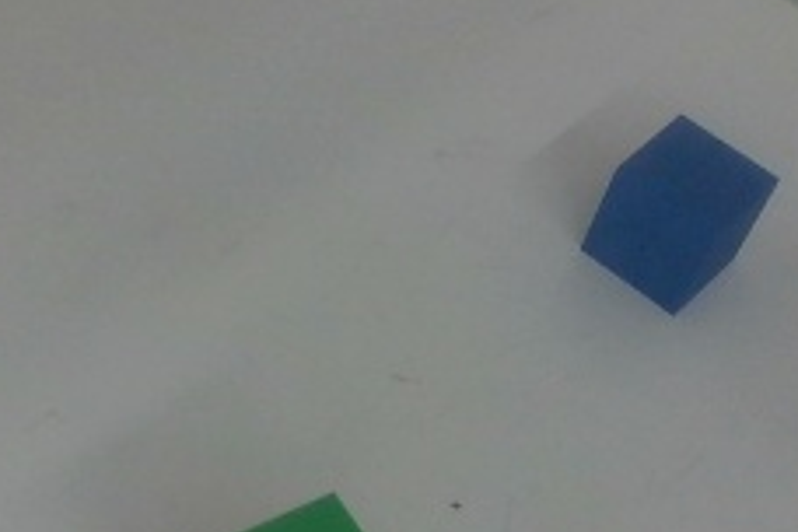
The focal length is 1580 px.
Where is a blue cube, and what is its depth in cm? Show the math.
Position in the image: (687, 194)
Edge pixels: (629, 282), (722, 142)
Span in pixels = √((722 - 629)² + (282 - 142)²) = 168 px
Actual span ≈ 6.9 cm
Depth = focal length · actual span / span in pixels = 1580 · 6.9 / 168 = 64.9 cm
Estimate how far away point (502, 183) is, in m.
0.705
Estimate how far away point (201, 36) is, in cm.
74.0
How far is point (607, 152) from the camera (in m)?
0.727
